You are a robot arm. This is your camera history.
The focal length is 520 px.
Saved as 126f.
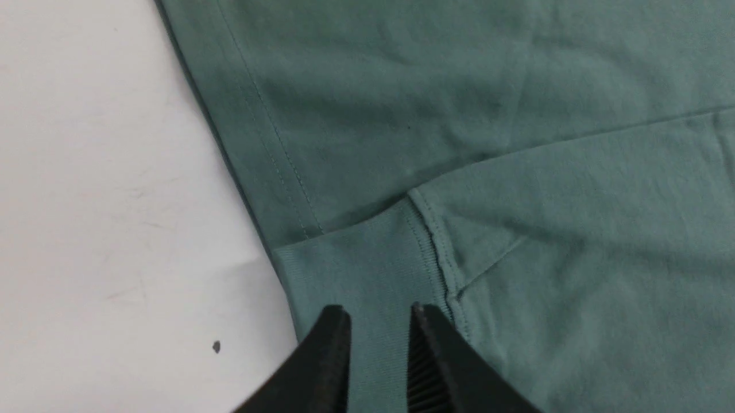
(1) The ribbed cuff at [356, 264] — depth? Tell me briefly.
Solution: 19.8 cm or so.
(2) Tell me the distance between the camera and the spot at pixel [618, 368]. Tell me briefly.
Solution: About 18.9 cm from the camera.
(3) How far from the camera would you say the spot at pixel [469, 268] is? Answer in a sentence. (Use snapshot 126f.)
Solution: I'd say 19.5 cm.
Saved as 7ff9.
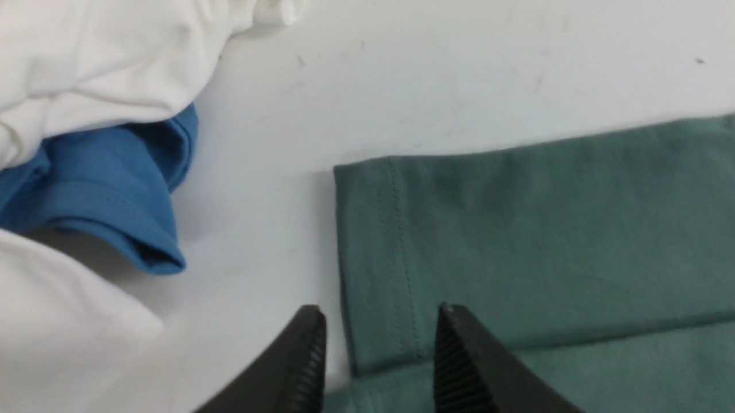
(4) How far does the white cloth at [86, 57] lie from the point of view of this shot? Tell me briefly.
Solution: Close to 17.2 cm.
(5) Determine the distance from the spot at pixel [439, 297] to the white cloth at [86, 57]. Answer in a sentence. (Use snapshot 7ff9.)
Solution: It comes to 14.3 cm.
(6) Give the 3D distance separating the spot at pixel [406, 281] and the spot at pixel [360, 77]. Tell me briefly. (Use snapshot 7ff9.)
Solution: 8.3 cm or so.
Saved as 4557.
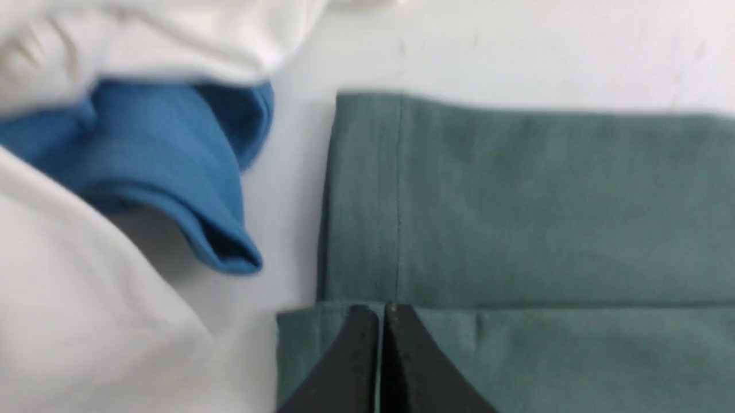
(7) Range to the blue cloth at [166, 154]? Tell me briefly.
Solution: 13.3 cm, roughly.
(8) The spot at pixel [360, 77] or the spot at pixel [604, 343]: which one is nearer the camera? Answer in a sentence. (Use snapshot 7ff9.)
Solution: The nearer one is the spot at pixel [604, 343].
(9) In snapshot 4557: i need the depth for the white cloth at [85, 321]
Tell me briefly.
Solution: Somewhere near 12.4 cm.
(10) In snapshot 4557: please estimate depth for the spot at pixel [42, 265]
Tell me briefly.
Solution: Depth: 11.5 cm.
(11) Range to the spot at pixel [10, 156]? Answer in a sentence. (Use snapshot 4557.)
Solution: It's 10.5 cm away.
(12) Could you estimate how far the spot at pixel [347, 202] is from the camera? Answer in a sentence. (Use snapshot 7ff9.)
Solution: That's 19.3 cm.
